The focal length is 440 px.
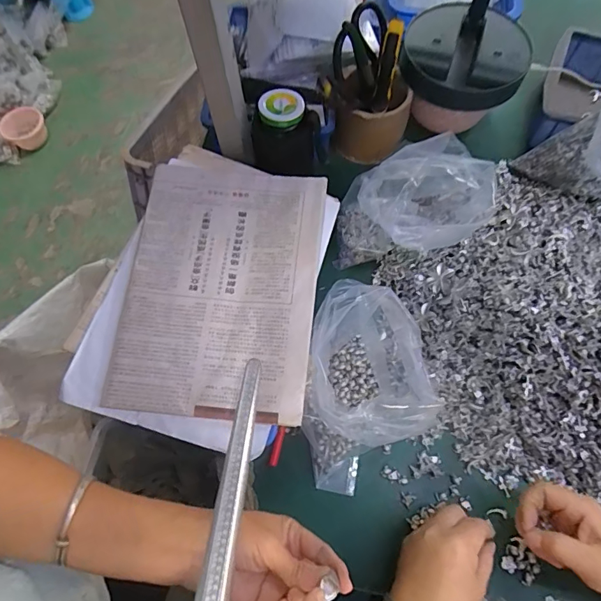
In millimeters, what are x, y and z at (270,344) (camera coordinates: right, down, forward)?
(-30, 44, 443)

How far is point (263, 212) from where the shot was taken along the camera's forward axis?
496mm

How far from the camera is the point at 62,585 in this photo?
374 millimetres

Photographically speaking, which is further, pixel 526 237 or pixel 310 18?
pixel 310 18

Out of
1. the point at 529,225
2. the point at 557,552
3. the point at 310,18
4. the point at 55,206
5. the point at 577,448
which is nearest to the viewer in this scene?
the point at 557,552

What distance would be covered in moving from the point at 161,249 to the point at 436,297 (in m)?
0.316

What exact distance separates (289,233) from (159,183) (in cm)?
16.4

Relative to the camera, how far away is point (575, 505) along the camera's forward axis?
1.270 ft

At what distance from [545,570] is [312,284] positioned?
367 millimetres

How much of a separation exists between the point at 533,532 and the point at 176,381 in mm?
356

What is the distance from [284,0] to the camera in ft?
1.877

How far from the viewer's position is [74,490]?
12.66 inches

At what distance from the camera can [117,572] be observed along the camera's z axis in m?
0.312

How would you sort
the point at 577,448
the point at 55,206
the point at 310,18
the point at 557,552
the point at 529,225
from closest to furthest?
the point at 557,552
the point at 577,448
the point at 529,225
the point at 310,18
the point at 55,206

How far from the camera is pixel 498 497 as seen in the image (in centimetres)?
47.0

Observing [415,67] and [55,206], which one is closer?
[415,67]

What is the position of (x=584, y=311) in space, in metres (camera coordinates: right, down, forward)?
(0.282, 0.011, 0.439)

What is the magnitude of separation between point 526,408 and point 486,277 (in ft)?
0.464

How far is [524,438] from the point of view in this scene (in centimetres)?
46.2

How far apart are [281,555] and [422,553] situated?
0.142m

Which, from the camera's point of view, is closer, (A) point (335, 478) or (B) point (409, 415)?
(B) point (409, 415)

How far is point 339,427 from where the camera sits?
0.422 metres

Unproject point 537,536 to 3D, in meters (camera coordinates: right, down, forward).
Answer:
(0.209, 0.208, 0.390)
